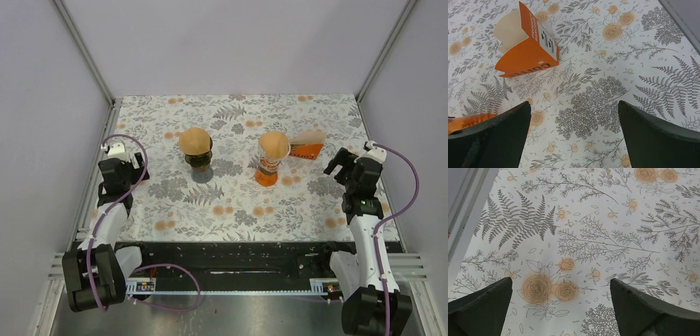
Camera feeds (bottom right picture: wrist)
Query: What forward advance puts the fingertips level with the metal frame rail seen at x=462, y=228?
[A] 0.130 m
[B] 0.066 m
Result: [A] 0.130 m
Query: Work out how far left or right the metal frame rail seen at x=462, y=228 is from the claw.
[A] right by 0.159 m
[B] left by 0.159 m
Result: [B] left by 0.159 m
